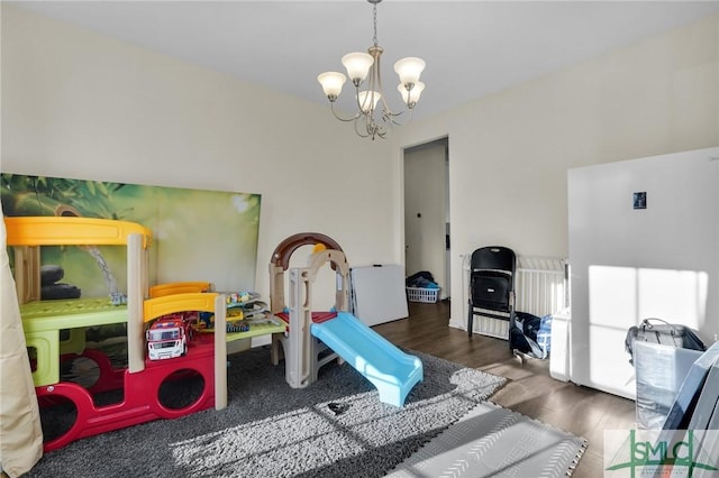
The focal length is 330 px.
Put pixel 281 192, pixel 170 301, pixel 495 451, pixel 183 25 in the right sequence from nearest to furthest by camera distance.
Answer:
1. pixel 495 451
2. pixel 170 301
3. pixel 183 25
4. pixel 281 192

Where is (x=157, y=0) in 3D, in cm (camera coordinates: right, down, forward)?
(-140, -166, 226)

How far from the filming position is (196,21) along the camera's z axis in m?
2.49

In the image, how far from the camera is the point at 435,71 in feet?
10.6

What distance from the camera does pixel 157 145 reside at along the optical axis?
291cm

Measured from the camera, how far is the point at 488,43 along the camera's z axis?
2.76 meters

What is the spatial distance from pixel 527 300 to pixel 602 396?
1277mm

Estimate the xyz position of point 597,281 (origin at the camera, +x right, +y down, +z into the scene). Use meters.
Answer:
(1.75, 0.31, 2.40)

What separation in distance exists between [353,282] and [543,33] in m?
3.21

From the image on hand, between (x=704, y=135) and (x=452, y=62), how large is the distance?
2047 mm

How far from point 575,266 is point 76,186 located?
12.6 feet

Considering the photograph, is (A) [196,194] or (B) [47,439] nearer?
(B) [47,439]

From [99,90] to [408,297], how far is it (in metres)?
4.85

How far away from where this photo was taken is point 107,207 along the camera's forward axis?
101 inches

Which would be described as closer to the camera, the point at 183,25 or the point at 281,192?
the point at 183,25

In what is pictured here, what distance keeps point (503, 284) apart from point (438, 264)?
240 cm

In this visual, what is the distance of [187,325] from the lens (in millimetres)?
2400

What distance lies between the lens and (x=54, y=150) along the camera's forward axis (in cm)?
246

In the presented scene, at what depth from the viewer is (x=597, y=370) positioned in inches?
94.6

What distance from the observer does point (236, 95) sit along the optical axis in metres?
3.36

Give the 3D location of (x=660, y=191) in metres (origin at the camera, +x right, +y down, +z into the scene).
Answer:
(1.97, -0.31, 2.13)

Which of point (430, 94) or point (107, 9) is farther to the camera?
point (430, 94)

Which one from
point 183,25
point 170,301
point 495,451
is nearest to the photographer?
point 495,451
